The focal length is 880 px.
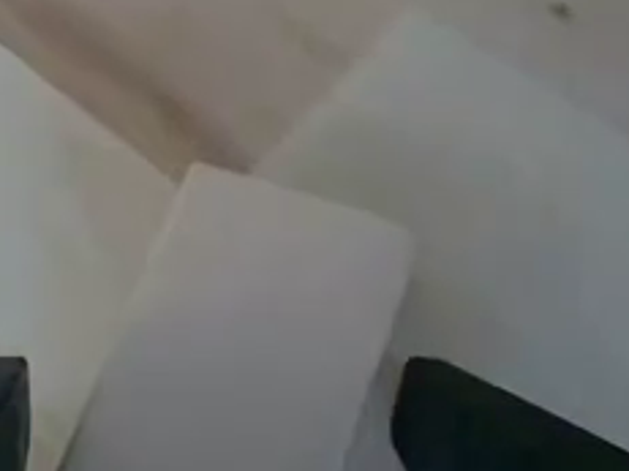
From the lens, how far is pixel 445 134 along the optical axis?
0.120 m

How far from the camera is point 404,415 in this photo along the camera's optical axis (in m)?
0.107

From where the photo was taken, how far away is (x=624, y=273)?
11.4 cm

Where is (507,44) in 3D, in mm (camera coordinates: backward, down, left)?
(-124, -25, -25)

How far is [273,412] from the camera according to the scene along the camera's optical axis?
0.101 meters

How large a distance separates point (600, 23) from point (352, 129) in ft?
0.117

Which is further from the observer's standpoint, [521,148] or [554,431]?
[521,148]

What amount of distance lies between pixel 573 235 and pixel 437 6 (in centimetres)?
3.6

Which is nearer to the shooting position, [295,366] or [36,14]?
[295,366]

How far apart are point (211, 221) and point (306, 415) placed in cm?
2.6

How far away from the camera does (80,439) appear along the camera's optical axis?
0.099 m

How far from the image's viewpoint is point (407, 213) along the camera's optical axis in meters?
0.116

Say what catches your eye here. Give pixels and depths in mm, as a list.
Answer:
- block (213, 431): 100 mm

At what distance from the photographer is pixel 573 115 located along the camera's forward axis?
0.121m

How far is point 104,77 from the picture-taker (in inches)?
4.84

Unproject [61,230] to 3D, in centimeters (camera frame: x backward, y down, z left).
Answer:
(-11.5, -0.1, 3.4)

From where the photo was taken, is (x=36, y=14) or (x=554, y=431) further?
(x=36, y=14)

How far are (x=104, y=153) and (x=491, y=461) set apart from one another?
64 millimetres
